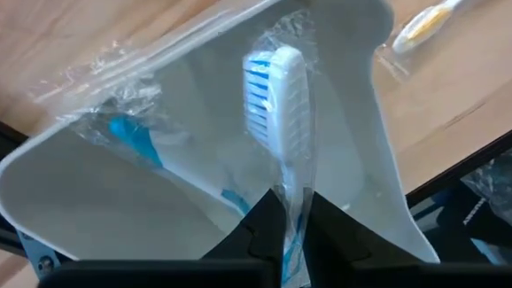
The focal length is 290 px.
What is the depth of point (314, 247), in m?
0.07
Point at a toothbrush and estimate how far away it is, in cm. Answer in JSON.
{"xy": [424, 25], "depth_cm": 16.3}
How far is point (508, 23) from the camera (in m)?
0.18
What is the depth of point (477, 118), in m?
0.23
